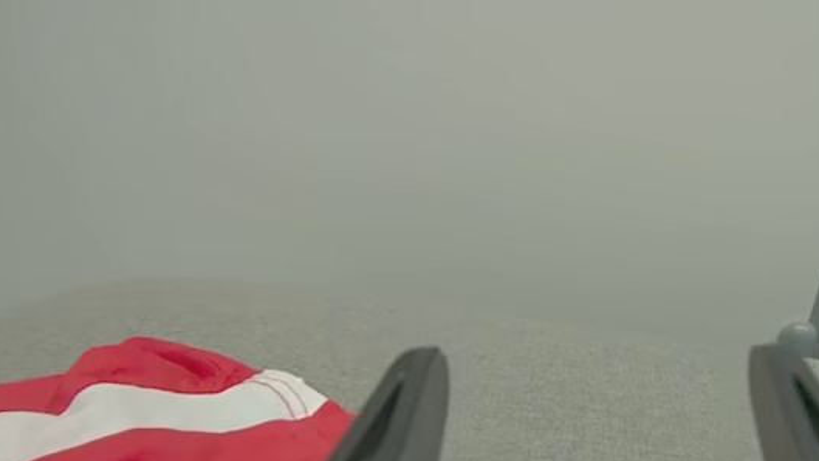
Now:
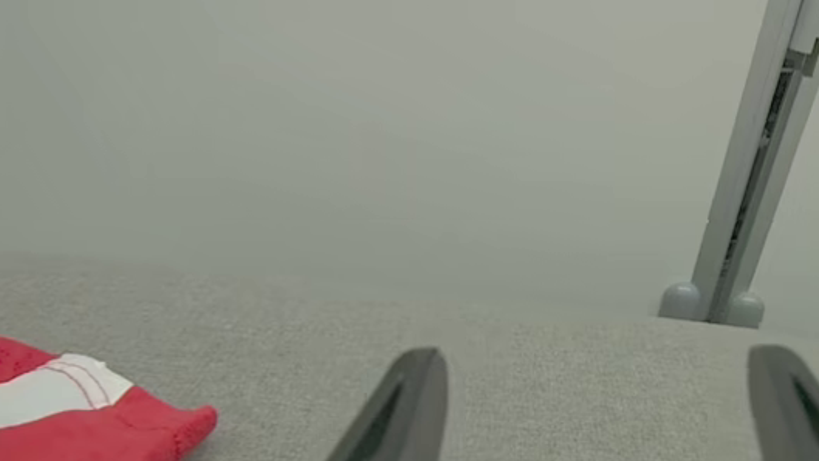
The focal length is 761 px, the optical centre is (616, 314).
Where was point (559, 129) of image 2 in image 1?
[684, 169]
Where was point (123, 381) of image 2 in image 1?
[318, 395]
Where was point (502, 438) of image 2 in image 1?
out of view
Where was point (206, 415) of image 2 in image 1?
hidden
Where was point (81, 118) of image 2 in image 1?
[250, 157]
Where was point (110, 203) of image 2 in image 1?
[270, 234]
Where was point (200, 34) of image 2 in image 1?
[359, 82]
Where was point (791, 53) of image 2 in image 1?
out of view
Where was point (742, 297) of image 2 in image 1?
out of view
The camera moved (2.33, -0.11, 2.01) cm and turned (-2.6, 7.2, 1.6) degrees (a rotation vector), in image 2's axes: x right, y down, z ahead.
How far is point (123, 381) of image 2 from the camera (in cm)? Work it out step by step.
In image 1: (318, 395)
Lens distortion: too large to triangulate
Estimated depth ≈ 29.0 cm
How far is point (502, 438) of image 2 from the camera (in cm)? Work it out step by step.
In image 1: out of view, so can't triangulate
Estimated depth ≈ 31.2 cm
